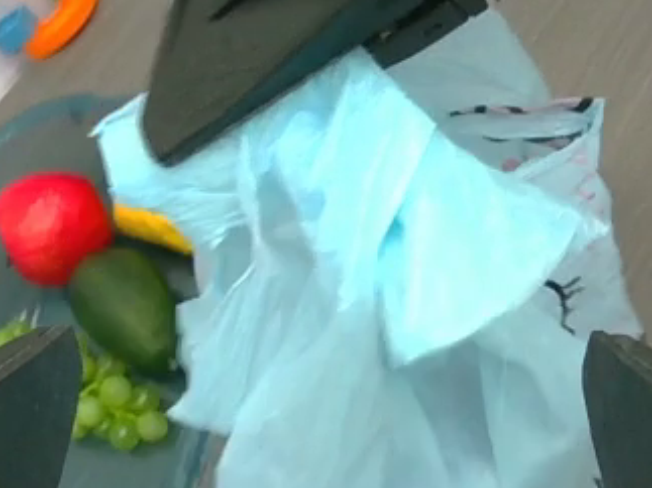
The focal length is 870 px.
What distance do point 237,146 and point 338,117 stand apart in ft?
0.10

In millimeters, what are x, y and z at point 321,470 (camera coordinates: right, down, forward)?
(-1, 46, 179)

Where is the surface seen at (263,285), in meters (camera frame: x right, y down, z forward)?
(-0.014, 0.009, 0.200)

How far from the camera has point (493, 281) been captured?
157 millimetres

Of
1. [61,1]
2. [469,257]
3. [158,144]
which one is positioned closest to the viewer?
[469,257]

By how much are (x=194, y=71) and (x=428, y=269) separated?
81 millimetres

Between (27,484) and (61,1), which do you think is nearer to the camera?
(27,484)

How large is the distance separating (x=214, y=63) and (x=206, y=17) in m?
0.01

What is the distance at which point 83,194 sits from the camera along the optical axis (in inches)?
22.87

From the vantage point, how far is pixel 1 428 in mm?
117

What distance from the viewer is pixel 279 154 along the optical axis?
19.9 cm

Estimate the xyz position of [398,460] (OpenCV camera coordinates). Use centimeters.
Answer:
(1.6, 4.6, 18.7)

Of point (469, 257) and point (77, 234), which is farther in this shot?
point (77, 234)

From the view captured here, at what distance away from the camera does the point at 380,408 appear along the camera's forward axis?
0.18 m

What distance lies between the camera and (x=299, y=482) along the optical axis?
0.18 m

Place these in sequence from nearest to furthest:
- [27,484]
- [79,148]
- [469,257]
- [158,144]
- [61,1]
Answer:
[27,484]
[469,257]
[158,144]
[79,148]
[61,1]

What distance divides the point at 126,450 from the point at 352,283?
1.317 feet

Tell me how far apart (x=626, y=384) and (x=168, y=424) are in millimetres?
428

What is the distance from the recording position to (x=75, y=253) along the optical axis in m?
0.57

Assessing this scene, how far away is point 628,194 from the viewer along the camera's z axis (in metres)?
0.50

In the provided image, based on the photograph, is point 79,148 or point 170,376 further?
point 79,148

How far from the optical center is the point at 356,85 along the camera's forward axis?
0.19 meters

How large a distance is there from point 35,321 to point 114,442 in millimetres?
131
